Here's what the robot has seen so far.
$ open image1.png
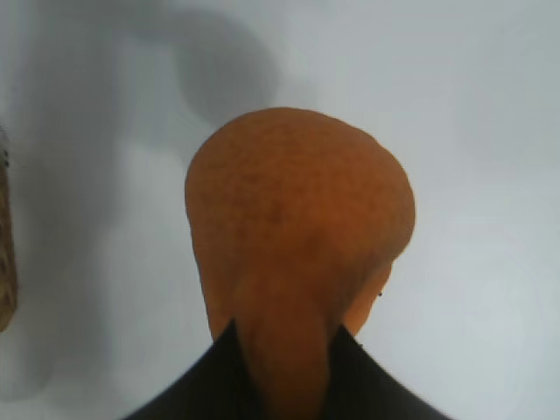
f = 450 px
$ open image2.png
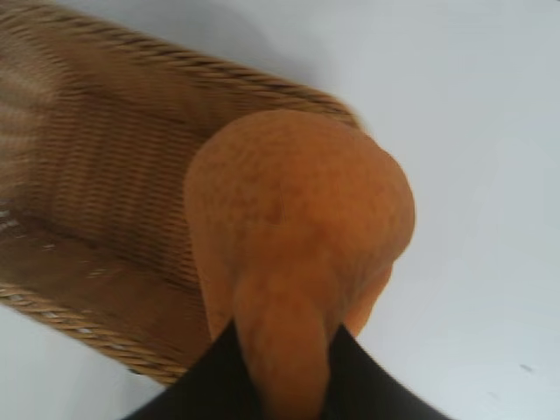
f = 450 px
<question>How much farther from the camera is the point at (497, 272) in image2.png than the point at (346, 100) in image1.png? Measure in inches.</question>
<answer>2.1 in.</answer>
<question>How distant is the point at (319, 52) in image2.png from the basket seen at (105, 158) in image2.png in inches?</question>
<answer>6.9 in.</answer>
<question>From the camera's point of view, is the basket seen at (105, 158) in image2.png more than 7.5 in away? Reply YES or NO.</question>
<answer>YES.</answer>
